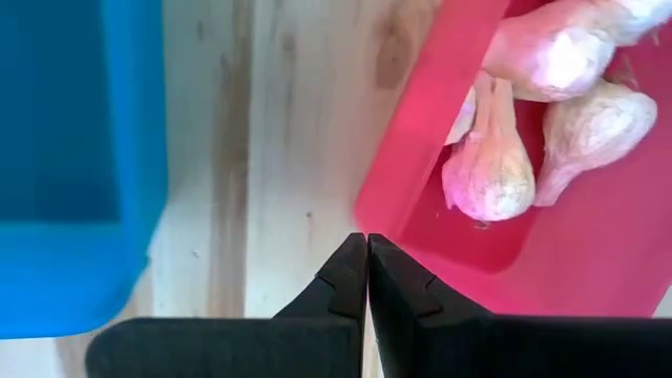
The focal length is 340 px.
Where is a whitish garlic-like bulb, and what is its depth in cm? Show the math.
Pixel: (463, 122)
Edges: (454, 143), (475, 97)
Apparent size = sqrt((475 - 454)^2 + (143 - 97)^2) = 51 px
Real size: about 2.2 cm
Distance = focal length * real size / apparent size = 340 * 2.2 / 51 = 14.7 cm
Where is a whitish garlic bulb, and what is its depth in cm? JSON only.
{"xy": [599, 124], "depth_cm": 15.3}
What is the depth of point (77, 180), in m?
0.146
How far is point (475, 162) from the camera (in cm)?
15.3
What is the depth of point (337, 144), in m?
0.165
